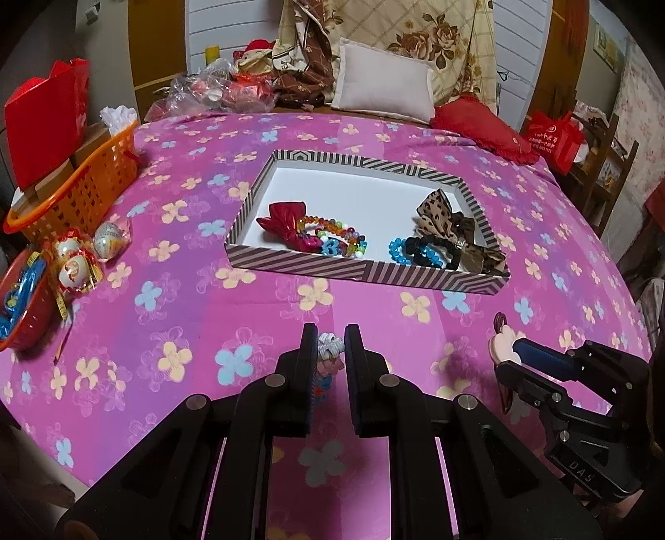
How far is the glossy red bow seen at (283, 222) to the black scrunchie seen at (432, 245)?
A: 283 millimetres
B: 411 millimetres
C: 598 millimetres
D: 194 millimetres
D: 194 millimetres

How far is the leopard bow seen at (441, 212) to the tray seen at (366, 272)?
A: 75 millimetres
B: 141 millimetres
B: 141 millimetres

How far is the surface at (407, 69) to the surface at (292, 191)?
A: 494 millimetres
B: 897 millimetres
B: 897 millimetres

